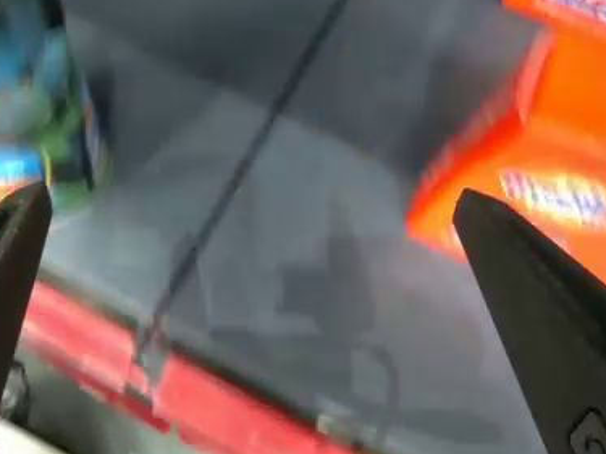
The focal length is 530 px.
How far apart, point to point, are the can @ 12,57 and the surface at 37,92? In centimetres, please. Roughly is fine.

Approximately 2 centimetres

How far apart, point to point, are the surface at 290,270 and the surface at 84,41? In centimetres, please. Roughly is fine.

Approximately 17 centimetres

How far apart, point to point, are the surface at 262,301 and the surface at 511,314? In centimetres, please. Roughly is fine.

Approximately 16 centimetres

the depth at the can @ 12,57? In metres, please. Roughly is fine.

Approximately 0.14 metres

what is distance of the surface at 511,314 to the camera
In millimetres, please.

Approximately 107 millimetres

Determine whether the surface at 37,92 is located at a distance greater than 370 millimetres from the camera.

No

